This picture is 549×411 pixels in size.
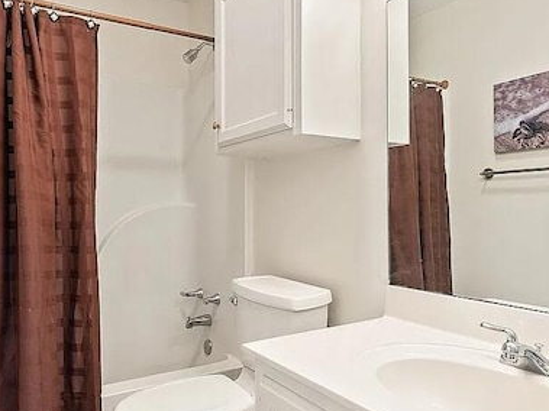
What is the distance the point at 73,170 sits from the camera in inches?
61.5

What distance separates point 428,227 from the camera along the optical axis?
1.30m

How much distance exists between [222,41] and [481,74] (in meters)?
0.90

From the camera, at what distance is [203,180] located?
2.32 metres

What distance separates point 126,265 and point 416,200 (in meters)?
1.53

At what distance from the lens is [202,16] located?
2411mm

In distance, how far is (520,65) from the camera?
44.4 inches

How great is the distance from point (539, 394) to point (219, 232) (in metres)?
1.54

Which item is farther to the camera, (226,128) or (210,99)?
(210,99)

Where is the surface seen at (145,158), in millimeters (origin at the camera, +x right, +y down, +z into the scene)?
(-733, -263, 2376)

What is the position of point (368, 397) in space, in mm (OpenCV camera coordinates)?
(166, 347, 775)

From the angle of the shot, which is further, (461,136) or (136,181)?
(136,181)

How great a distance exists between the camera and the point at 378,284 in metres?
1.38

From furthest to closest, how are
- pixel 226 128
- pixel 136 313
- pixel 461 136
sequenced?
pixel 136 313 > pixel 226 128 > pixel 461 136

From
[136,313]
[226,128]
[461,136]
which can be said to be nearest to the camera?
[461,136]

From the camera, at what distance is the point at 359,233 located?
4.75 ft

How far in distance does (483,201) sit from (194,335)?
1.66 meters

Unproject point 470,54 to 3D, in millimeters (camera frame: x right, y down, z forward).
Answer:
(507, -395, 1235)

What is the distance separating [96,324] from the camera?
1.52 metres

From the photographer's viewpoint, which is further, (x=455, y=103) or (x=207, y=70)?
(x=207, y=70)

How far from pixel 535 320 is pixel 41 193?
150cm

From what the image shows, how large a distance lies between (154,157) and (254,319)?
1.26 metres

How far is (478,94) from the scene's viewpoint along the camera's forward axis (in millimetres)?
1208
